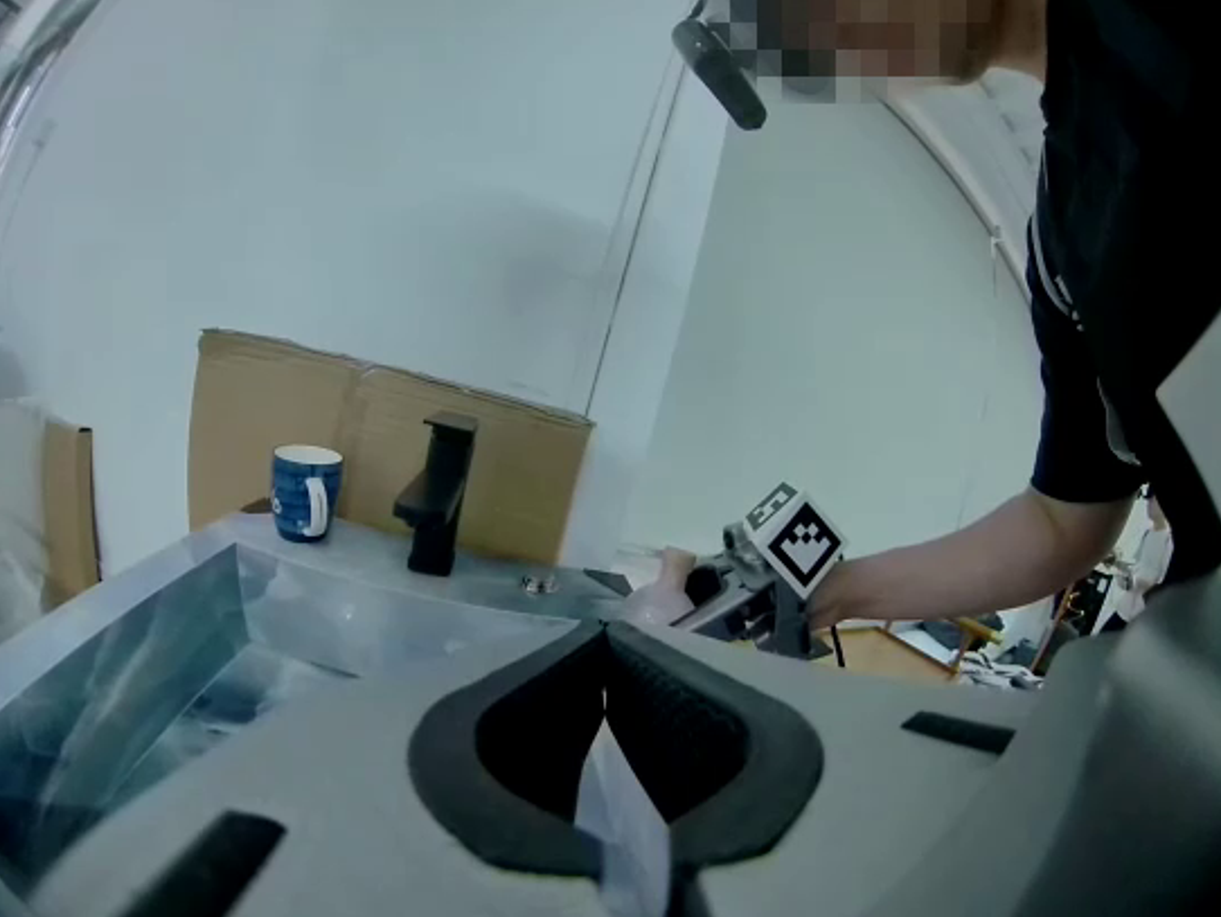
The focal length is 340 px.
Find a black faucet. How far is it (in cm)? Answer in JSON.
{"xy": [431, 505], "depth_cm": 23.5}
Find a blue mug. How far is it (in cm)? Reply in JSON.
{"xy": [307, 474], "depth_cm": 27.4}
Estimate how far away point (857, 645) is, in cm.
69.5
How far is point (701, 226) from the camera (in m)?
0.444
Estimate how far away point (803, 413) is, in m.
0.822
